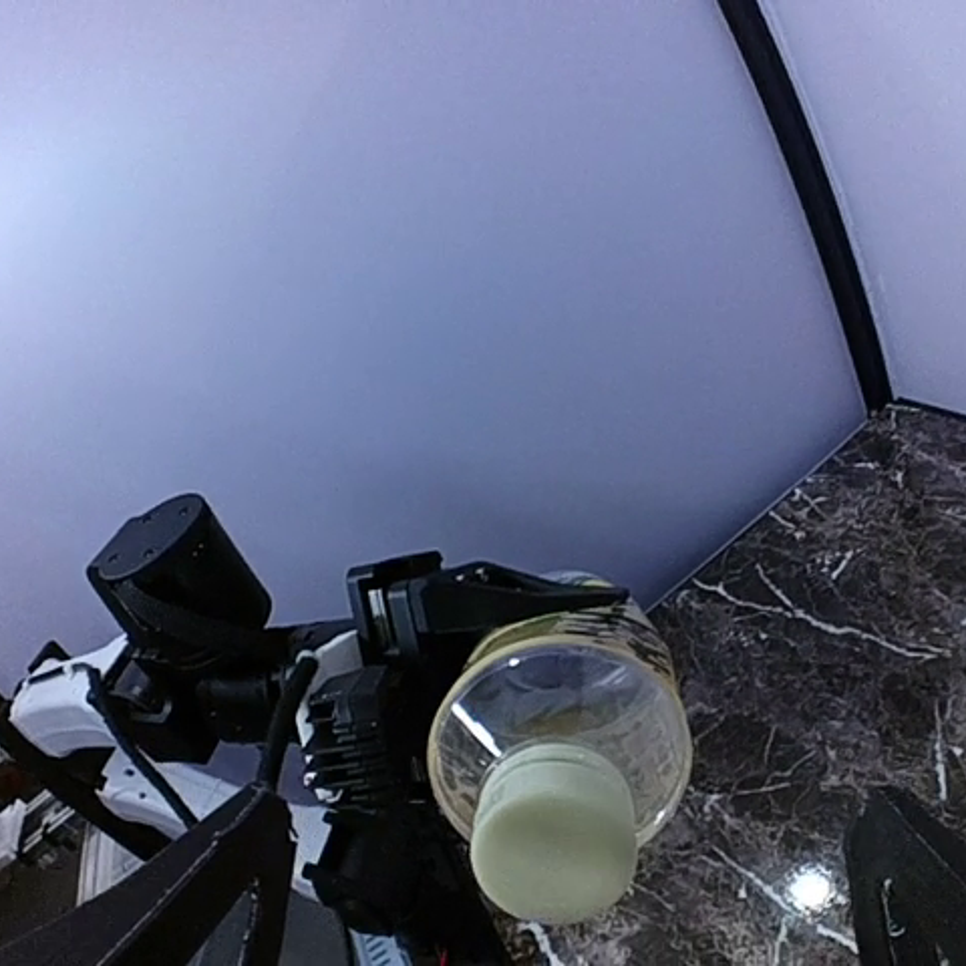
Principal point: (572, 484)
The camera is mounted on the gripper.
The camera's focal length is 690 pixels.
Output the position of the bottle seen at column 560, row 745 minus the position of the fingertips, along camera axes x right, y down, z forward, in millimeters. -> (-2, -3, 30)
